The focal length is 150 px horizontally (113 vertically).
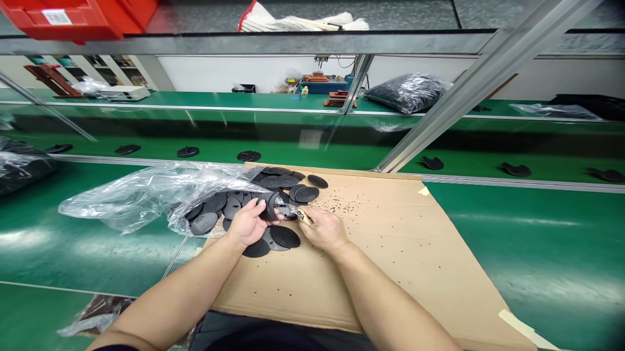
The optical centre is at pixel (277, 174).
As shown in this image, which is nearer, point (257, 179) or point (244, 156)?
point (257, 179)

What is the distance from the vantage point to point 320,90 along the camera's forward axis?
4.141 ft

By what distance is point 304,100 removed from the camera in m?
1.446

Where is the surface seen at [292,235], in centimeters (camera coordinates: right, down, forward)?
(3.3, 18.2, 34.2)

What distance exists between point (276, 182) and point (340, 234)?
9.11 inches

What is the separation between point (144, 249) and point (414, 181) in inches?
29.06

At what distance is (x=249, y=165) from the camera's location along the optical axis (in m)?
0.494

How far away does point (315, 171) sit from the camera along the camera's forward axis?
1.630 ft

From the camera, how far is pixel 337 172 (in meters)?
0.488

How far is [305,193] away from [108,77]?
359.2cm

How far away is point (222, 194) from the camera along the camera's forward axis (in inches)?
16.68

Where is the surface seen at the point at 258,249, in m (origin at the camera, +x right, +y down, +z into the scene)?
(-0.040, 0.209, 0.322)

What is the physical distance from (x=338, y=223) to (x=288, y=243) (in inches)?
4.86

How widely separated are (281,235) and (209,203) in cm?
21.3

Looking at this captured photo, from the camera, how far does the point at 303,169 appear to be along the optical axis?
503 millimetres

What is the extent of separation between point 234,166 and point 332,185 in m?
0.302

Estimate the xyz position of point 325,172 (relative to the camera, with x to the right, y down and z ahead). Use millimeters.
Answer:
(154, -10, 491)

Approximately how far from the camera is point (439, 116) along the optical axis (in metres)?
0.295

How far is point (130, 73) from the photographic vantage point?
2247mm
